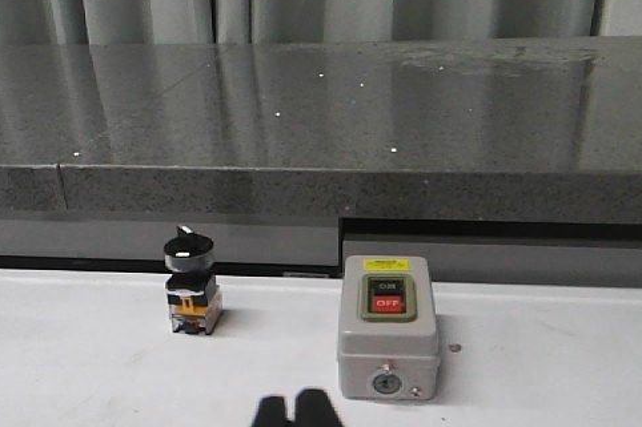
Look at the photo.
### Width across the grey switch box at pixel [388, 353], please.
2.2 inches

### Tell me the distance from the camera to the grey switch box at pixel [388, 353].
14.8 inches

